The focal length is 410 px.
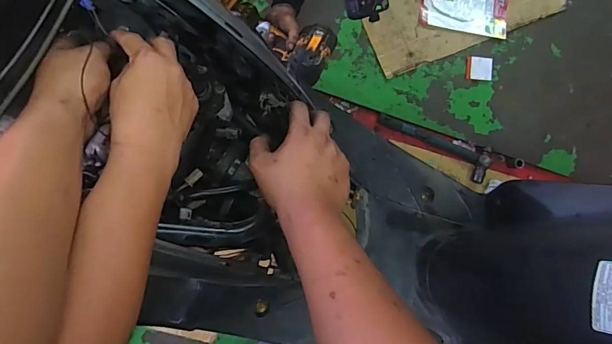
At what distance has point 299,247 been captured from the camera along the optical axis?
1.264 ft

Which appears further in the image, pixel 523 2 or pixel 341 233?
pixel 523 2

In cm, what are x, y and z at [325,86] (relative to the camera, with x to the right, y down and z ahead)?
(5.5, -24.3, 114.1)

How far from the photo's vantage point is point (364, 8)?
0.666 meters

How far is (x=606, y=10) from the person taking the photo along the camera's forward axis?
4.066ft

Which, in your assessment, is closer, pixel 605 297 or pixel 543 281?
pixel 605 297

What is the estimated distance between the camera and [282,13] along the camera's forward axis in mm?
874

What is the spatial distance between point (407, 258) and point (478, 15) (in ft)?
2.730

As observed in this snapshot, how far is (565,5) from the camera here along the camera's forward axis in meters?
1.219

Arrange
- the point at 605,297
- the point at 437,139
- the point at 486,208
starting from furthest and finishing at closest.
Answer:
the point at 437,139 > the point at 486,208 > the point at 605,297

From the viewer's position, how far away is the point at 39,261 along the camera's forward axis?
0.259 m

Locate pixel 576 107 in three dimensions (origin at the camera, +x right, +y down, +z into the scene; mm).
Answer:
(876, -212, 1300)

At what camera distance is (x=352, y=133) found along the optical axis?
75.0cm

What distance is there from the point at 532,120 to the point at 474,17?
362 millimetres

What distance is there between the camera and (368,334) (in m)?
0.289

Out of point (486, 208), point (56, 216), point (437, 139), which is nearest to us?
point (56, 216)

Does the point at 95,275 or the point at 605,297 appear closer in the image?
the point at 95,275

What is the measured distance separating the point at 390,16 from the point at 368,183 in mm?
632

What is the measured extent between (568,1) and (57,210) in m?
1.464

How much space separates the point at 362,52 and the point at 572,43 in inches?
26.21

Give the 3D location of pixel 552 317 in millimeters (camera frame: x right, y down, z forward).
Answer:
(331, 193, 557)

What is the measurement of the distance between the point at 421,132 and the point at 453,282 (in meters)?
0.416

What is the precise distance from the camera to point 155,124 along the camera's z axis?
364 mm
